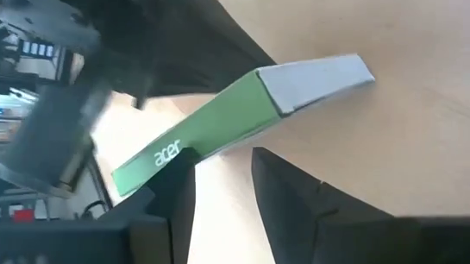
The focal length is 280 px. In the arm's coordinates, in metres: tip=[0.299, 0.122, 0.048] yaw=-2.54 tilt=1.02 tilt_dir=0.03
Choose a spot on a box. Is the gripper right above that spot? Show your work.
Box: at (278, 89)
Where the gripper would land: (311, 160)
Error right in the image ≈ 0.031 m, ignoring height (the point only appears left of the landing spot because of the viewpoint)
Error up in the image ≈ 0.022 m
Image right, in the arm's axes = (cos(yaw), sin(yaw)) = (cos(-2.54), sin(-2.54)) = (-0.824, -0.566)
Image up, in the arm's axes = (-sin(yaw), cos(yaw)) = (0.566, -0.824)
Move = error right × image right + error up × image up = 0.031 × (-0.824, -0.566) + 0.022 × (0.566, -0.824) = (-0.013, -0.036) m
New position = tip + move = (0.299, 0.122) + (-0.013, -0.036) = (0.286, 0.086) m
Distance to move = √((-0.013)² + (-0.036)²) = 0.038 m
Lined up (within 0.02 m)? 0.038 ≥ 0.02, so no
